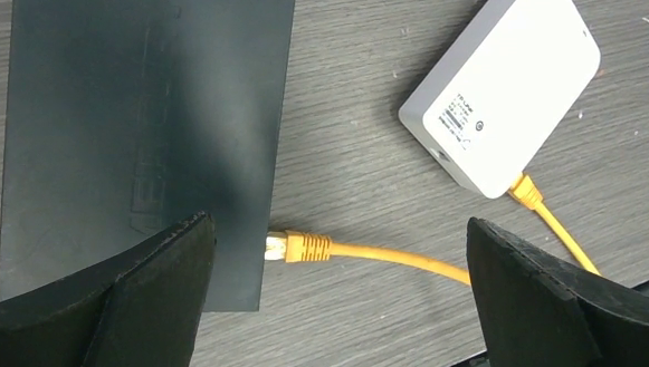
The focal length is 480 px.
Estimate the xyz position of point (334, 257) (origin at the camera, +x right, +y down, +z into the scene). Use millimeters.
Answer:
(6, 38, 250)

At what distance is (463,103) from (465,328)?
0.138 meters

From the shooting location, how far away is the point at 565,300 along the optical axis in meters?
0.080

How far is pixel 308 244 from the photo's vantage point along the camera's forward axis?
0.226 m

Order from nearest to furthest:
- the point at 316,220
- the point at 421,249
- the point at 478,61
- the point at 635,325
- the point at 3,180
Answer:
the point at 635,325, the point at 3,180, the point at 478,61, the point at 316,220, the point at 421,249

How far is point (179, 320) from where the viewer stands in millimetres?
120

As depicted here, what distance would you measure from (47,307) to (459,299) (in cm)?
24.0

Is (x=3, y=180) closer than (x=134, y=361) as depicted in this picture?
No

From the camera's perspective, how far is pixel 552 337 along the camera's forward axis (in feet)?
0.281

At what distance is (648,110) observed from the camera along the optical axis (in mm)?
299

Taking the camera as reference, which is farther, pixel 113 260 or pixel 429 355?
pixel 429 355

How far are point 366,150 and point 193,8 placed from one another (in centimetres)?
10.6

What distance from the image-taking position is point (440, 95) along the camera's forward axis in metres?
0.218

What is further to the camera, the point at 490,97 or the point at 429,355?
the point at 429,355

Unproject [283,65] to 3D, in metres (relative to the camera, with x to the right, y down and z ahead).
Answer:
(-0.017, -0.049, 0.200)

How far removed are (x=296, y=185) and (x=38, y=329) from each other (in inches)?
6.81

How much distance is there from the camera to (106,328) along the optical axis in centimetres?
8.5

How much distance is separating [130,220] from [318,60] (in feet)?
0.360

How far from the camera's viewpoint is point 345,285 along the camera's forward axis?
0.835 feet

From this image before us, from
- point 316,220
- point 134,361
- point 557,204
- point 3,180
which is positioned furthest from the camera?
point 557,204

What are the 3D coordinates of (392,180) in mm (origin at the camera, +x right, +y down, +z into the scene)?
(36, -2, 252)

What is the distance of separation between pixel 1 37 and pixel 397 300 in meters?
0.219

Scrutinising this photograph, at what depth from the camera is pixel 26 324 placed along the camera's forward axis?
0.066 m
